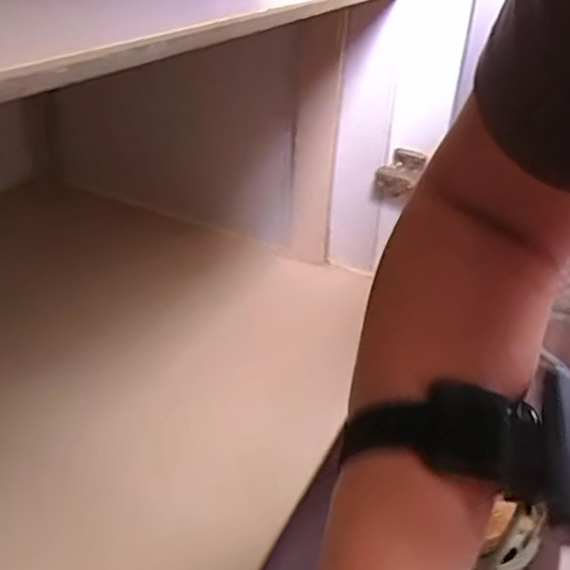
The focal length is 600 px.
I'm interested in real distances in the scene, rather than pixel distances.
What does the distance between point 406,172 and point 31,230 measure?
1.017ft

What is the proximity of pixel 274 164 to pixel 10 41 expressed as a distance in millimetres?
243

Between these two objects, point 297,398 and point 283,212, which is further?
point 283,212

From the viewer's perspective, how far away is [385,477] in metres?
0.247

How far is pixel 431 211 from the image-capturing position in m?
0.292

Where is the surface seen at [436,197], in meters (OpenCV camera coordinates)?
(0.074, -0.042, 0.288)

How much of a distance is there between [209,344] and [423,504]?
27.2cm

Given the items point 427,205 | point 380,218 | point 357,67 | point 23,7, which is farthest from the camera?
point 380,218

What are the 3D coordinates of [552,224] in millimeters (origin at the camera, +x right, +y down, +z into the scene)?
(131, -30, 292)

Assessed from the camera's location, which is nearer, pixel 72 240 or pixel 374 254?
pixel 72 240

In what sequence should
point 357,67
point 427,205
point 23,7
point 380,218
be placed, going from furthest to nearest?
1. point 380,218
2. point 357,67
3. point 23,7
4. point 427,205

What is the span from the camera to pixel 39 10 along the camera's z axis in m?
0.401

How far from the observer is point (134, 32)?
0.424 m

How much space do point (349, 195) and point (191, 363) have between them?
22.3 cm

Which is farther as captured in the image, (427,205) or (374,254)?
(374,254)

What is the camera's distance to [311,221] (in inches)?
23.65

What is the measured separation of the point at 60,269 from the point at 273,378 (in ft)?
0.586

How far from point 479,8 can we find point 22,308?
0.401 m

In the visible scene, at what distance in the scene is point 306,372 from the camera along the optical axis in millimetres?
475

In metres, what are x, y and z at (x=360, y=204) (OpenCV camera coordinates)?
(0.073, -0.078, 0.579)

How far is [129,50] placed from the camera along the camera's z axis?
214 mm

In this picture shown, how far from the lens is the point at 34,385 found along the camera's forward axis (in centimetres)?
43.4

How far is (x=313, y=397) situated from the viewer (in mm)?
456
